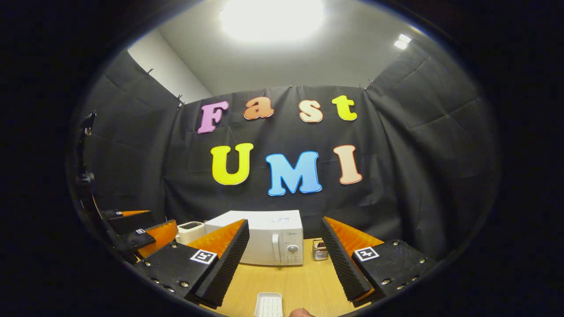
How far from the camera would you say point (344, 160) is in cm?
~90.2cm
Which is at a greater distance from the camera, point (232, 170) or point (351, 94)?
Point (351, 94)
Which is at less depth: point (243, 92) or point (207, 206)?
Point (207, 206)
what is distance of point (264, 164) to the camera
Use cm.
~91.4cm
